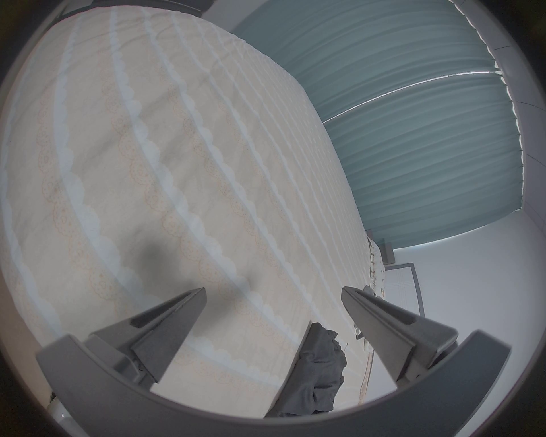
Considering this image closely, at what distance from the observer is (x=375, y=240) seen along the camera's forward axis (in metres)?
1.65

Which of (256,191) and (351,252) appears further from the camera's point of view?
(351,252)

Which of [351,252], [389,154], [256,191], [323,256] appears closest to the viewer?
[256,191]

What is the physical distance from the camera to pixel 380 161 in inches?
46.78

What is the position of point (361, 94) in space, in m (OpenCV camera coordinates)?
(0.795, -1.114, 0.951)

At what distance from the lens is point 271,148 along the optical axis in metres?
0.27

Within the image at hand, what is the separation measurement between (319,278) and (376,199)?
152.6 cm

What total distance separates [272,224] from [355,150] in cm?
147.2

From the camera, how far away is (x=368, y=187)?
4.500 ft

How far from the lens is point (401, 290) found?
1.04 m

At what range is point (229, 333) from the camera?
0.421 feet

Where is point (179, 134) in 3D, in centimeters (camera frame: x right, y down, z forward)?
(-10.3, -9.3, 13.4)

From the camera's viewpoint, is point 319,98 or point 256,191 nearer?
point 256,191

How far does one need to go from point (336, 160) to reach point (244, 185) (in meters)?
0.99

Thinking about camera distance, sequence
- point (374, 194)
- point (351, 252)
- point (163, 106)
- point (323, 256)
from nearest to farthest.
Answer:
point (163, 106) → point (323, 256) → point (351, 252) → point (374, 194)

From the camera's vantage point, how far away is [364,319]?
0.198 feet

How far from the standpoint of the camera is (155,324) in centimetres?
4.2

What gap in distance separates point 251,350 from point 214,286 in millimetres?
97

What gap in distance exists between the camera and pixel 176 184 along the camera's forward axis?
0.13 m

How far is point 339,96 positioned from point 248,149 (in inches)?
57.60

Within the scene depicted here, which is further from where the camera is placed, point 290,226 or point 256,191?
point 290,226

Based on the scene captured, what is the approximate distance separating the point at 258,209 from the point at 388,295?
1612mm

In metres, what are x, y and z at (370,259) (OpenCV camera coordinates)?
(0.855, 0.357, 1.129)
